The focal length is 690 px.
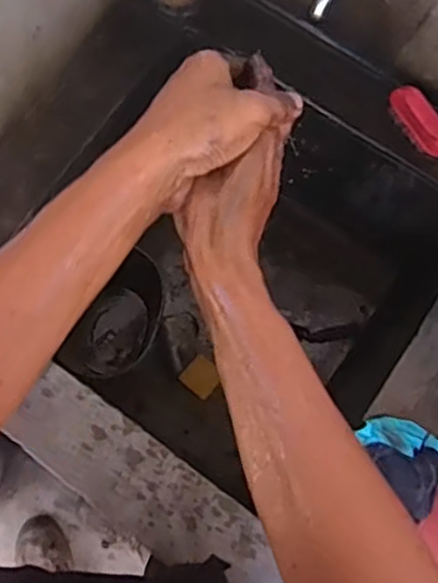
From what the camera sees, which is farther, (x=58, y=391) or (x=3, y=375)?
(x=58, y=391)

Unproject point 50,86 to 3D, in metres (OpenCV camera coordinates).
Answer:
(-0.278, -0.338, 1.096)

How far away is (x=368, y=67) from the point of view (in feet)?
3.767

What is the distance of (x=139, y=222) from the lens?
0.403 metres

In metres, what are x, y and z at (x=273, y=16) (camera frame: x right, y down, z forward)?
(0.096, -0.480, 1.173)

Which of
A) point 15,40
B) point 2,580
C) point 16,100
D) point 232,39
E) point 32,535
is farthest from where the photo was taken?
point 32,535

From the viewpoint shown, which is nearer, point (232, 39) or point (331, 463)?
point (331, 463)

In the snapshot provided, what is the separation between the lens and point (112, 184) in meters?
0.385

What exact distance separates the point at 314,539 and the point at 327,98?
962 millimetres

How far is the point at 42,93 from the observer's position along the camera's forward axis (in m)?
1.084

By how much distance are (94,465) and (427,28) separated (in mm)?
798

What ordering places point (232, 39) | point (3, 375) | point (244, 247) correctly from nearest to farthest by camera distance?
point (3, 375) → point (244, 247) → point (232, 39)

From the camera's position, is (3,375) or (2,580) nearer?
(3,375)

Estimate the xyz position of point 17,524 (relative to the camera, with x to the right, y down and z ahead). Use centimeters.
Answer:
(-41.9, 48.1, 146.1)

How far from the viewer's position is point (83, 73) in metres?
1.173

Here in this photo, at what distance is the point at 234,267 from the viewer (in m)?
0.422

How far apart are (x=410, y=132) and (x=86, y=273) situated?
2.938 feet

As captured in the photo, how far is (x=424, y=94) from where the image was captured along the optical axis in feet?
3.661

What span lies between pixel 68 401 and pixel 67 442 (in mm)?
58

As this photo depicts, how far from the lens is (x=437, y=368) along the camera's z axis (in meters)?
1.379

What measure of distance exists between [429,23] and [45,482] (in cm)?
114.0

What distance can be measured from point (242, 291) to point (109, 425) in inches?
26.15

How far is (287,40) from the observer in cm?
119.4
